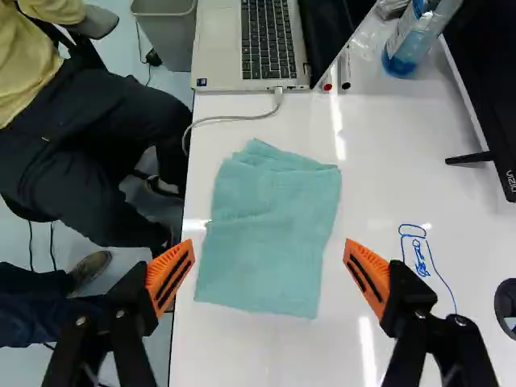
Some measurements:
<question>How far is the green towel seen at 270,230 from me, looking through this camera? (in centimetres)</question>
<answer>26.3 centimetres.</answer>
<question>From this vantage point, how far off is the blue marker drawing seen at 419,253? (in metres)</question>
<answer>0.290 metres.</answer>
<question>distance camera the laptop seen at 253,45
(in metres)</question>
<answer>0.381 metres.</answer>
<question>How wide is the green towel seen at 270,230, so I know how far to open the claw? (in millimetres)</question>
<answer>167 millimetres.</answer>
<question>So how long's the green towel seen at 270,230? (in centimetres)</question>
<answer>24.0 centimetres.</answer>
